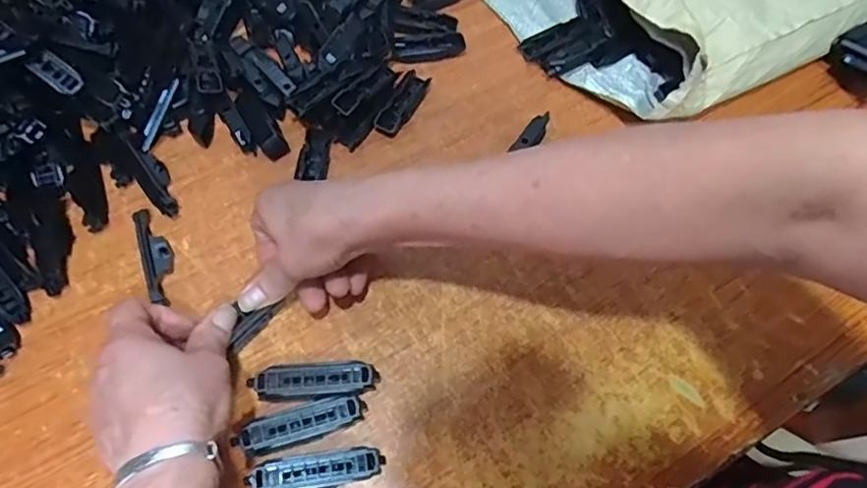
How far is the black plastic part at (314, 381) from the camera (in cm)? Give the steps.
Edge pixels: (247, 385), (379, 377)
Real size: about 8.8 cm
Size in the image = sqrt((379 - 247)^2 + (385 - 377)^2) = 132 px
Focal length: about 570 px
Distance from the camera = focal length * real size / size in the image = 570 * 8.8 / 132 = 38.0 cm
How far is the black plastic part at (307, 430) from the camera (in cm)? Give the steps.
Edge pixels: (232, 443), (365, 404)
Real size: about 8.9 cm
Size in the image = sqrt((365 - 232)^2 + (443 - 404)^2) = 139 px
Distance from the camera = focal length * real size / size in the image = 570 * 8.9 / 139 = 36.5 cm
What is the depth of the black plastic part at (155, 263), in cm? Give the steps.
Edge pixels: (147, 209), (167, 306)
Real size: about 7.2 cm
Size in the image = sqrt((167 - 147)^2 + (306 - 209)^2) = 99 px
Distance from the camera = focal length * real size / size in the image = 570 * 7.2 / 99 = 41.5 cm
